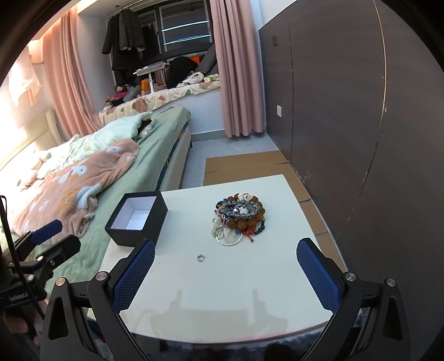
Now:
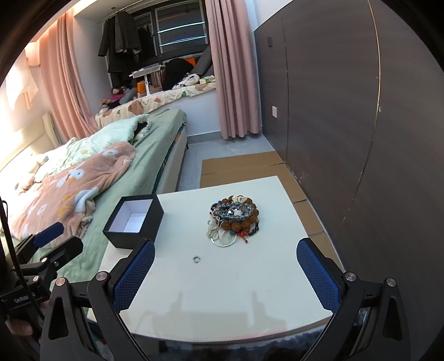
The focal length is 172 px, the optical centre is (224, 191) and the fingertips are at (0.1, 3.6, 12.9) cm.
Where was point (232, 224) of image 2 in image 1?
[237, 222]
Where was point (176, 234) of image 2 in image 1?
[180, 232]
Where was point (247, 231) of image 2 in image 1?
[253, 229]
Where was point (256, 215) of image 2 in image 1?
[262, 213]
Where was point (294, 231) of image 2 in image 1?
[300, 231]
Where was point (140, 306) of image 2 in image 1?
[139, 304]
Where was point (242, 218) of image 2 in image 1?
[248, 216]
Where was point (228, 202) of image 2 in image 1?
[234, 200]
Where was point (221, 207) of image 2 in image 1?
[226, 205]
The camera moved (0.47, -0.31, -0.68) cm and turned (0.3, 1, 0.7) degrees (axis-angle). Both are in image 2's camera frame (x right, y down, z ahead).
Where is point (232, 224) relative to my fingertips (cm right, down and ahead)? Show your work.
Same point in image 1: (237, 222)
Lens distortion: small
Corrected for the turn = (237, 222) rotated by (-0.3, -1, -0.7) degrees = (234, 223)
Disparity in x = 234 − 232 = 2 px, too small to triangulate
Depth by eye ≈ 31.4 cm
Right of the camera = (x − centre x) × depth ÷ focal length = (232 − 224) × 31.4 ÷ 172 = 1.5 cm
Down from the camera = (y − centre y) × depth ÷ focal length = (224 − 191) × 31.4 ÷ 172 = 6.0 cm
From the fingertips = (right, down, depth) − fingertips = (1.5, 6.0, 31.4) − (0.1, 3.6, 12.9) = (1.4, 2.4, 18.5) cm
Between the fingers? no
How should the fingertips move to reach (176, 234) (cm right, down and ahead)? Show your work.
Same point in image 1: (180, 232)
Lens distortion: small
Corrected for the turn = (180, 232) rotated by (-0.3, -1, -0.7) degrees = (177, 234)
Disparity in x = 177 − 176 = 1 px, too small to triangulate
Depth by eye ≈ 34.2 cm
Right of the camera ≈ -10.0 cm
Down from the camera ≈ 9.0 cm
From the fingertips = (right, down, depth) − fingertips = (-10.0, 9.0, 34.2) − (0.1, 3.6, 12.9) = (-10.1, 5.4, 21.3) cm
Between the fingers? no
